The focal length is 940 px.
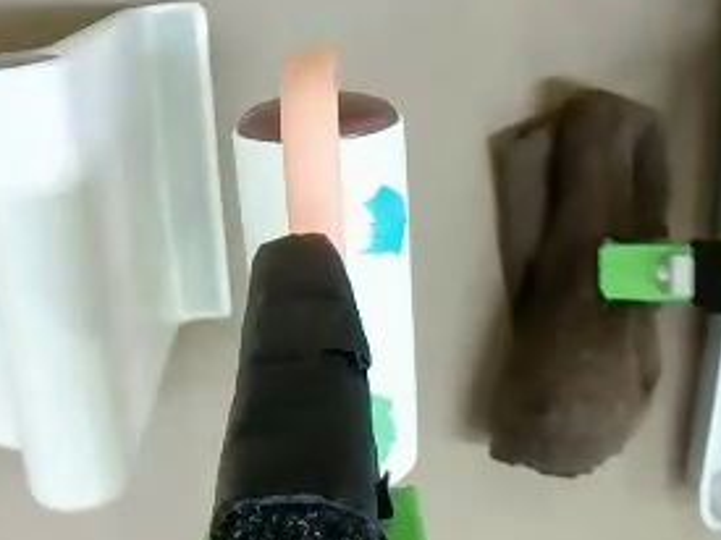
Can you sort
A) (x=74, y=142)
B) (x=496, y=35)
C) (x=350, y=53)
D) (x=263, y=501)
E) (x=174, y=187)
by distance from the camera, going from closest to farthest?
(x=263, y=501) < (x=74, y=142) < (x=174, y=187) < (x=350, y=53) < (x=496, y=35)

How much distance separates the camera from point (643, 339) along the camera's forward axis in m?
0.398

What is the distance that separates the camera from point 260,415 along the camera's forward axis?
121mm

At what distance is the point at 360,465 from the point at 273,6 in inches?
9.34

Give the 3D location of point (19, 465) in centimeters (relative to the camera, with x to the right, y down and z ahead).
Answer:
(-11.9, 6.8, 31.0)

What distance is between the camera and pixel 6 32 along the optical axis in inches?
10.55

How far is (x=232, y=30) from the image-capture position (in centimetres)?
31.3

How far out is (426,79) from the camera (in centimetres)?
36.6

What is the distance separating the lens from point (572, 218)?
1.275ft

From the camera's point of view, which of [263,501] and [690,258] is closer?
[263,501]

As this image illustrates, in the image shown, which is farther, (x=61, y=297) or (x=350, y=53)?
(x=350, y=53)

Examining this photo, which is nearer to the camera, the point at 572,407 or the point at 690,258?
the point at 690,258

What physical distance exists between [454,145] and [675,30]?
0.495 ft

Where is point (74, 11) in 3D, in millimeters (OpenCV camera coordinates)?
(-88, -82, 279)

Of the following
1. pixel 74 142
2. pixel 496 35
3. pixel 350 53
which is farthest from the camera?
pixel 496 35

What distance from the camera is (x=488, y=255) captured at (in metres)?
0.412

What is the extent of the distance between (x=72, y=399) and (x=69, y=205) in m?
0.047

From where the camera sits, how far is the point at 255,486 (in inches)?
4.18

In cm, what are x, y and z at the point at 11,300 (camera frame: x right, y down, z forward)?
(-7.8, 0.6, 20.3)

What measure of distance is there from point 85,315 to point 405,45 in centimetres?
19.2

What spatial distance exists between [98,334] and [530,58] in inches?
9.76

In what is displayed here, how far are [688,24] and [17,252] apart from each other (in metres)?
0.370

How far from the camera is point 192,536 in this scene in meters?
0.363
